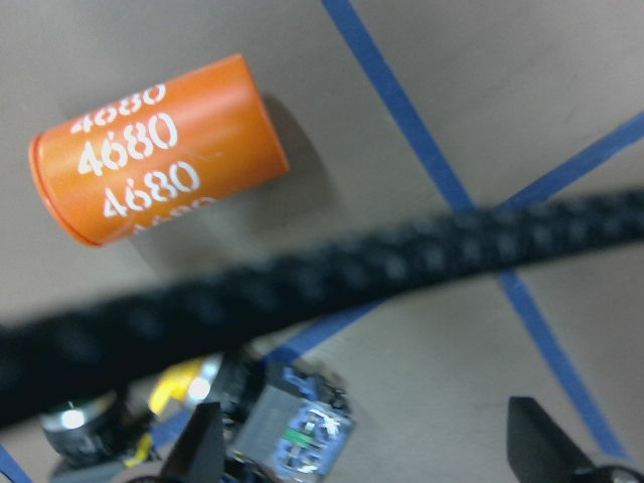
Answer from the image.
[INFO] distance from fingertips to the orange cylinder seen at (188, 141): 10.8 centimeters
